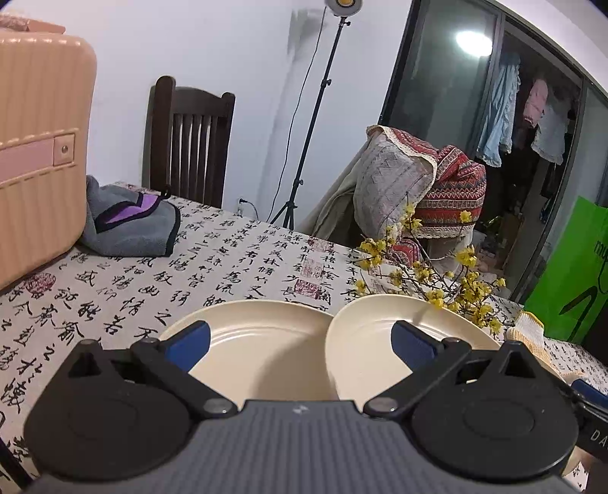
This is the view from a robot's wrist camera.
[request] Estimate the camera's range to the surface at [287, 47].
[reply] About 125.7 centimeters from the camera.
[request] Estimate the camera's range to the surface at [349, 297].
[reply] About 34.7 centimeters from the camera.
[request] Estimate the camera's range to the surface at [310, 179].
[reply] About 159.5 centimeters from the camera.
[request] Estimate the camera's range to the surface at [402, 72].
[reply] About 145.2 centimeters from the camera.
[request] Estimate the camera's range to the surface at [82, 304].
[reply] About 20.2 centimeters from the camera.
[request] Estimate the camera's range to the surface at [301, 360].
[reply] About 22.5 centimeters from the camera.
